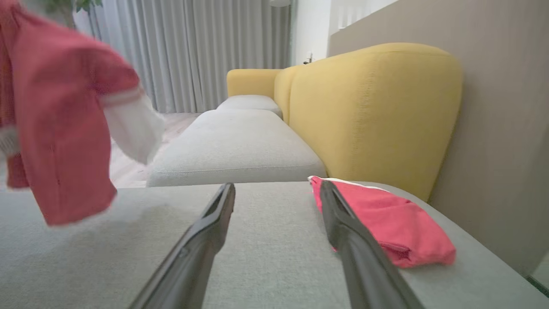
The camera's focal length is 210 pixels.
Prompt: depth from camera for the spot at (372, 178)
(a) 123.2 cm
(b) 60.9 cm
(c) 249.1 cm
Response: (b)

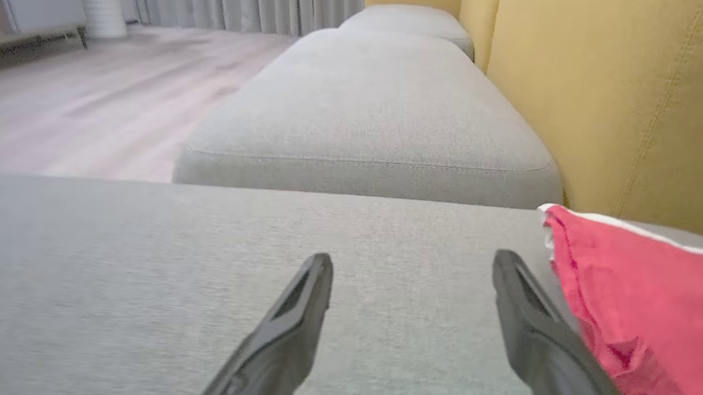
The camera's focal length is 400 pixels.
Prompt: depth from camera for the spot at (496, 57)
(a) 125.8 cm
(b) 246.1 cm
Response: (a)

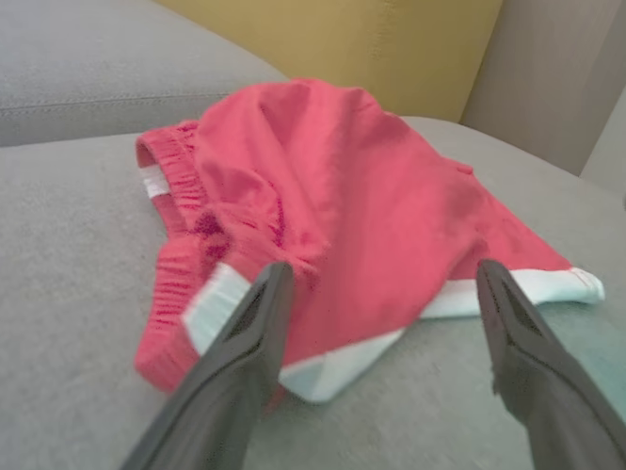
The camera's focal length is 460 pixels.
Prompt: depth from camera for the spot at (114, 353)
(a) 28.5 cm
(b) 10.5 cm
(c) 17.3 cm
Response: (c)

